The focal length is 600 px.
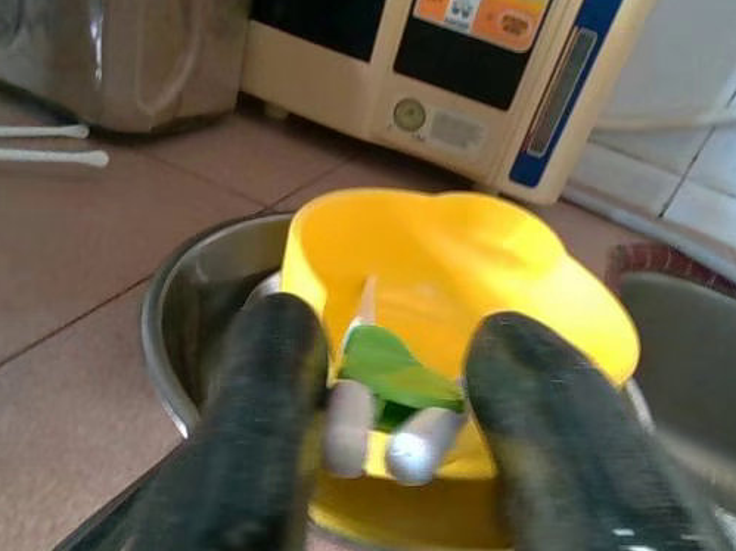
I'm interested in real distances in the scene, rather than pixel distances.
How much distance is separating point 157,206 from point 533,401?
239mm

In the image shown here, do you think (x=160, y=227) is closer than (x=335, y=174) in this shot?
Yes

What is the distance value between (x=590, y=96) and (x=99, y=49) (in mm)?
256

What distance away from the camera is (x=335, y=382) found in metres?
0.099

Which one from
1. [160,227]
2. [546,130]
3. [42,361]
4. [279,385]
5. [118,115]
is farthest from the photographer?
[546,130]

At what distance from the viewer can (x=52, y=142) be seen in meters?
0.300

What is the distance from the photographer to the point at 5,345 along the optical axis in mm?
180

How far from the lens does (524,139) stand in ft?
1.147

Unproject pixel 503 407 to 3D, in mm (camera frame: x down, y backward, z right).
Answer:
(18, -79, 18)

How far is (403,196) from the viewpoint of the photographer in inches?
8.70

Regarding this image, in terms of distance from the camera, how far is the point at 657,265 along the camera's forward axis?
424 millimetres

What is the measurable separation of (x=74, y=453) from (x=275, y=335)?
0.332 feet

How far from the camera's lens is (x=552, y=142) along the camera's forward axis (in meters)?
0.347

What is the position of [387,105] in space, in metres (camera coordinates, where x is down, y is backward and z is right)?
(-0.102, -0.362, 0.012)

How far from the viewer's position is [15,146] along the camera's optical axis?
28.7cm

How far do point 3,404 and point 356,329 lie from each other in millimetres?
108

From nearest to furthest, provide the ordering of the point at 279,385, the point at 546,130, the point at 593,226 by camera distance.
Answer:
the point at 279,385, the point at 546,130, the point at 593,226

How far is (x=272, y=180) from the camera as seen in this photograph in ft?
1.099

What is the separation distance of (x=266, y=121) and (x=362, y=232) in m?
0.221

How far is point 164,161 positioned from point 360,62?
0.129m

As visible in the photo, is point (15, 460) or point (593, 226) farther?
point (593, 226)

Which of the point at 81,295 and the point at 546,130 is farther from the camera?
the point at 546,130

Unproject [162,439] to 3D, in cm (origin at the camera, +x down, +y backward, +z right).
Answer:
(4.7, -16.6, -5.8)
